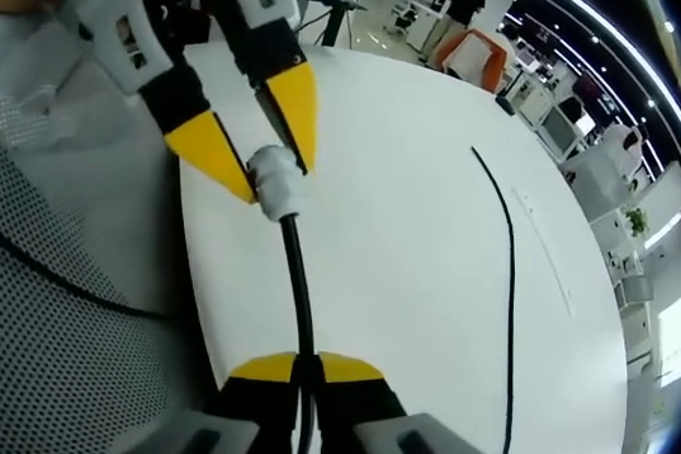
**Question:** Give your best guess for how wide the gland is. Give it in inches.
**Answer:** approx. 0.8 inches

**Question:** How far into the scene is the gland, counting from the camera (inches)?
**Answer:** approx. 4.2 inches

